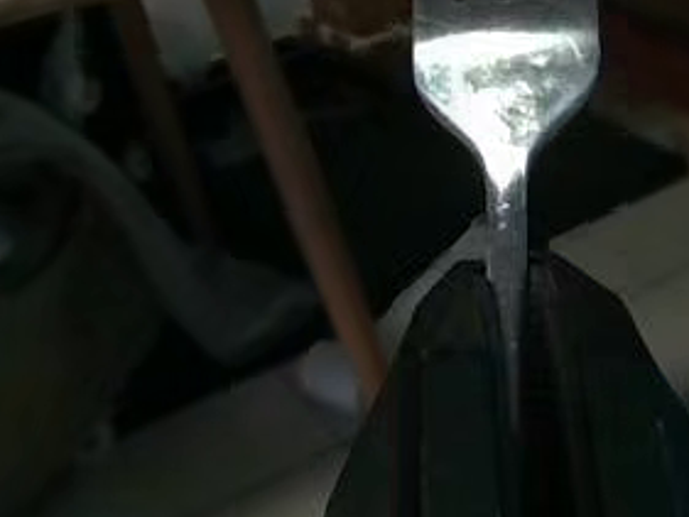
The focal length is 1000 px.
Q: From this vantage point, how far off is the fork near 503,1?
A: 120mm
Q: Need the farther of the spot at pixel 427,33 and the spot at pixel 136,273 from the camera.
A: the spot at pixel 136,273
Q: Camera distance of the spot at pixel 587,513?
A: 73mm
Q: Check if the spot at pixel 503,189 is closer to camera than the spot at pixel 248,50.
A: yes
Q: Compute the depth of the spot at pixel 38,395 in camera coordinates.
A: 981mm
